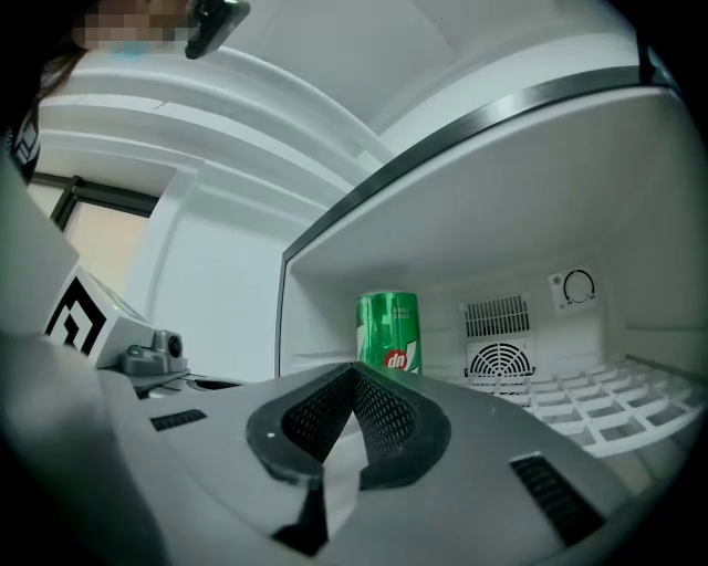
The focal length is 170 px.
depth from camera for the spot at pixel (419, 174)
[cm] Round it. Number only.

7

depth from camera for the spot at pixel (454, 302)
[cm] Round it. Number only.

23

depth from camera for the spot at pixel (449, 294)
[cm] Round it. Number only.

24

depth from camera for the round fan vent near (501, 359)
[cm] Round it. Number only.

16

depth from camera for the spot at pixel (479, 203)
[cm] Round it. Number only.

8

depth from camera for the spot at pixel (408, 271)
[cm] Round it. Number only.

19

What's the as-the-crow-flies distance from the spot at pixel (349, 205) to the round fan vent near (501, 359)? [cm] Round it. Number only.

26

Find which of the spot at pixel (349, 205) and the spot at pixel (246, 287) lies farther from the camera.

spot at pixel (246, 287)

